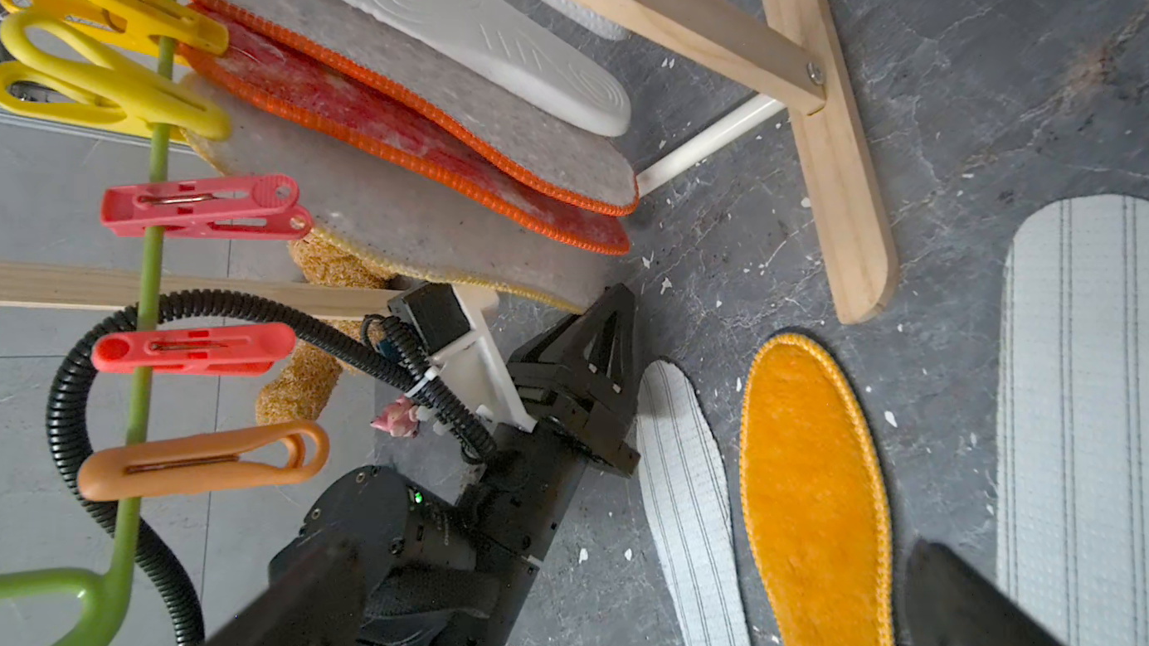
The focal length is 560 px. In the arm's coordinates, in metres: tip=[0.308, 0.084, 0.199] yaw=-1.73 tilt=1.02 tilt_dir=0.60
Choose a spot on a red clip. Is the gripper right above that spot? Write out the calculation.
Red clip: pixel (215, 348)
Going straight down, the gripper lands at: (1002, 459)
Gap right in the image ~ -0.127 m
Gap up in the image ~ 0.036 m
Image right, in the arm's axes = (cos(yaw), sin(yaw)) = (cos(-1.73), sin(-1.73)) = (-0.159, -0.987)
Image up, in the arm's axes = (-sin(yaw), cos(yaw)) = (0.987, -0.159)
Move = gap right * image right + gap up * image up = -0.127 * (-0.159, -0.987) + 0.036 * (0.987, -0.159) = (0.056, 0.120) m
Goal = tip + move = (0.308, 0.084) + (0.056, 0.120) = (0.364, 0.204) m
Length of the move = sqrt(0.056**2 + 0.120**2) = 0.132 m
Lined up (within 0.02 m)? 0.132 >= 0.02, so no
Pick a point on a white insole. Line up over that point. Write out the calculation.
White insole: pixel (1105, 563)
Going straight down, the gripper lands at: (1002, 459)
Gap right in the image ~ 0.028 m
Gap up in the image ~ -0.029 m
Image right, in the arm's axes = (cos(yaw), sin(yaw)) = (cos(-1.73), sin(-1.73)) = (-0.159, -0.987)
Image up, in the arm's axes = (-sin(yaw), cos(yaw)) = (0.987, -0.159)
Move = gap right * image right + gap up * image up = 0.028 * (-0.159, -0.987) + (-0.029) * (0.987, -0.159) = (-0.033, -0.023) m
Goal = tip + move = (0.308, 0.084) + (-0.033, -0.023) = (0.275, 0.061) m
Length of the move = sqrt((-0.033)**2 + (-0.023)**2) = 0.040 m
Already lined up (within 0.02 m)? 0.040 >= 0.02, so no
